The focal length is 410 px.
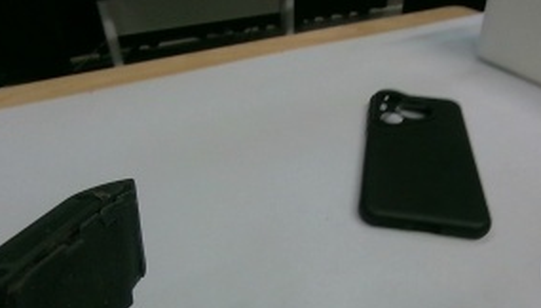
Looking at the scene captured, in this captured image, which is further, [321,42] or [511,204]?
[321,42]

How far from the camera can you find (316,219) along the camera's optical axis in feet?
0.81

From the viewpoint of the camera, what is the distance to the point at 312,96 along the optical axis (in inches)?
15.01

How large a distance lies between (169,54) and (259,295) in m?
2.08

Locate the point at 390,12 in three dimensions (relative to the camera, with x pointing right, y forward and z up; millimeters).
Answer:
(787, 2704, 923)

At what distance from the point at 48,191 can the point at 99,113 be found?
103 mm

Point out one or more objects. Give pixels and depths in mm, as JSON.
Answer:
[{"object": "black phone case", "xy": [422, 162], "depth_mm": 273}]

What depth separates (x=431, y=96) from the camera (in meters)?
0.38

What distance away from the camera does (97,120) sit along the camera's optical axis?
351mm

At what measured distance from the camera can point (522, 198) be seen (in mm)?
255

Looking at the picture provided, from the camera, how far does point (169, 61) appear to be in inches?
19.91

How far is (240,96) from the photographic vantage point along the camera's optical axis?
1.258 feet

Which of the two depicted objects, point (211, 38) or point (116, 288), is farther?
point (211, 38)

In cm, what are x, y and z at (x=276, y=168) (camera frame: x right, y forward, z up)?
(0.5, 29.0, -1.0)

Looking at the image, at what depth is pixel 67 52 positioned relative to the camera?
5.141 ft

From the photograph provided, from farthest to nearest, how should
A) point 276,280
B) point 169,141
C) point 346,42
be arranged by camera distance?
point 346,42 → point 169,141 → point 276,280

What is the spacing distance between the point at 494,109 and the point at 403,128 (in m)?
0.11

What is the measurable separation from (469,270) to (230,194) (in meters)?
0.15
